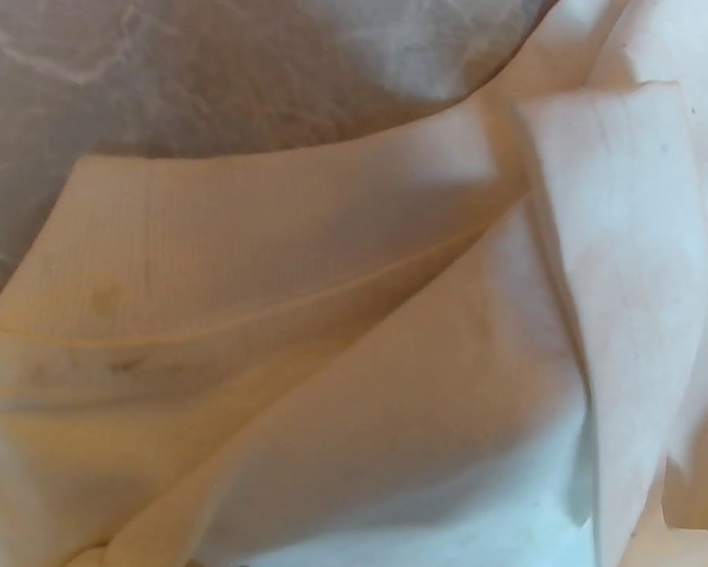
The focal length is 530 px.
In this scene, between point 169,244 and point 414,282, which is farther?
point 414,282

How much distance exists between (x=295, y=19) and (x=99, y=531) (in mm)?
100

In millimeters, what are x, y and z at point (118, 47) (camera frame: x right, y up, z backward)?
(-40, 41, -75)

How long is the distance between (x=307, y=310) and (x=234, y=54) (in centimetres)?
4.9

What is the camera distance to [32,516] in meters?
0.069

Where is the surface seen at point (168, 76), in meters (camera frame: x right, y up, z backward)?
(-0.032, 0.036, -0.080)

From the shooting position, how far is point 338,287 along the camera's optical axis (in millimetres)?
99

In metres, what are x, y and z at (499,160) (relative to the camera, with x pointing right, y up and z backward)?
(0.034, 0.029, -0.117)

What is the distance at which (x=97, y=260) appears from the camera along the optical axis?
0.076 metres

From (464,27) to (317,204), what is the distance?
0.059m

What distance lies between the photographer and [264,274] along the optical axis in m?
0.091

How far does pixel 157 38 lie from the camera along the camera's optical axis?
0.078m

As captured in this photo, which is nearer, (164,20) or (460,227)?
(164,20)

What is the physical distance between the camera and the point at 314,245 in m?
0.096

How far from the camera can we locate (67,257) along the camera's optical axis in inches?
2.90

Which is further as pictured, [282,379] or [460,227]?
[460,227]

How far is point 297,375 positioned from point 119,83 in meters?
0.061

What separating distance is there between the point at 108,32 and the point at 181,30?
1.3cm

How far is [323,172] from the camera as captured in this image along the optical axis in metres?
0.096

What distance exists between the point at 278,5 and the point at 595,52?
4.11 inches

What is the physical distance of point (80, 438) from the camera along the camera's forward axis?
0.074 metres
